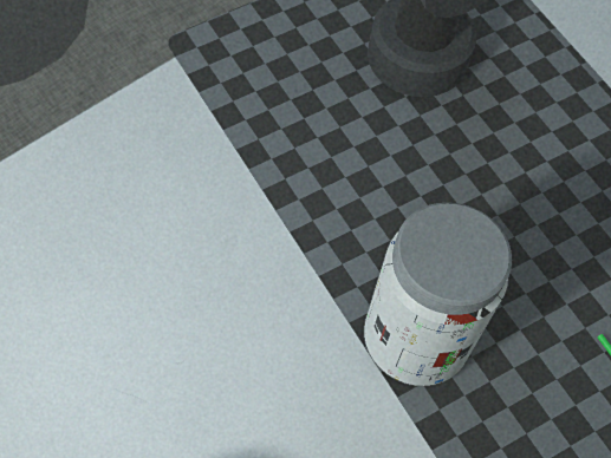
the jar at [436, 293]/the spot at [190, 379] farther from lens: the spot at [190, 379]
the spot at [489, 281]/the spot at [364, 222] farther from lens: the spot at [364, 222]
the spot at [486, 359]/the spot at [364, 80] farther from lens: the spot at [364, 80]
